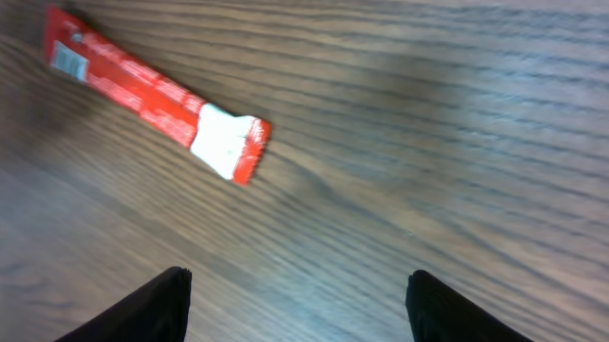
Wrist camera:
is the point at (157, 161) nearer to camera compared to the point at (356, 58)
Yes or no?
No.

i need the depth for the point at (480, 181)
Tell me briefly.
Estimated at 12.6 cm.

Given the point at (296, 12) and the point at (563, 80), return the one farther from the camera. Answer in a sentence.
That's the point at (296, 12).

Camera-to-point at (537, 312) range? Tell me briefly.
Roughly 12.6 cm.

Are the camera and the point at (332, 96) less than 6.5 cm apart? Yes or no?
No.

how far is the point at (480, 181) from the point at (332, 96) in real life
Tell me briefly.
~7.0 cm

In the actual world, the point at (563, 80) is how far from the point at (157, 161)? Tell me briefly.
Roughly 19.2 cm in a straight line.

